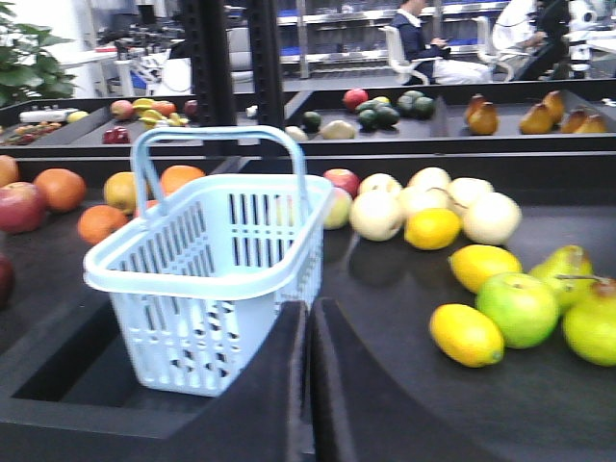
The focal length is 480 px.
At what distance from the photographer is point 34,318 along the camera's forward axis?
635 mm

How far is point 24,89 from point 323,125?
1.957 m

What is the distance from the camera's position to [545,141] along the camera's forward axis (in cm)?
100.0

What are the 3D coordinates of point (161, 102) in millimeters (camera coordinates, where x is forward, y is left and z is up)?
(1744, 528, 415)

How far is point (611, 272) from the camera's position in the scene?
25.46 inches

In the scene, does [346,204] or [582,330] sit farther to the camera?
[346,204]

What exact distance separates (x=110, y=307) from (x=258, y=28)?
24.82 inches

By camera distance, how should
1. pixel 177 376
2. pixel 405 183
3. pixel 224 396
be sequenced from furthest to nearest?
pixel 405 183 → pixel 177 376 → pixel 224 396

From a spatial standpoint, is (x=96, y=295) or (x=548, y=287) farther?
(x=96, y=295)

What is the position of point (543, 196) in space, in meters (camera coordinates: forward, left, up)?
(0.898, -0.444, 0.037)

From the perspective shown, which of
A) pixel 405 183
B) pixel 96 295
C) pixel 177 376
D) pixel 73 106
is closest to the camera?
pixel 177 376

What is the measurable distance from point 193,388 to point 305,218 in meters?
0.203

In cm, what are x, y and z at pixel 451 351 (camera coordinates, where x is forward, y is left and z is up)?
(48.9, -14.9, -13.8)

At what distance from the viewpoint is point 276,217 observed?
2.112ft

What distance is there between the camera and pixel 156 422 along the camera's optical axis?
0.366m

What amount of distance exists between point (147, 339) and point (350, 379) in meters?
0.412

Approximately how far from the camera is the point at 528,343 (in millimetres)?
495

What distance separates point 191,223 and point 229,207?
6.2 cm

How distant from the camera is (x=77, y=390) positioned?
480 millimetres

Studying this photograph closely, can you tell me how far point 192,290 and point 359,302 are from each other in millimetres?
283

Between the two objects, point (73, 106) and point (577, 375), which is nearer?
point (577, 375)

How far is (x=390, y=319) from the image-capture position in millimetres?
581

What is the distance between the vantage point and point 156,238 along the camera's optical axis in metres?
0.547
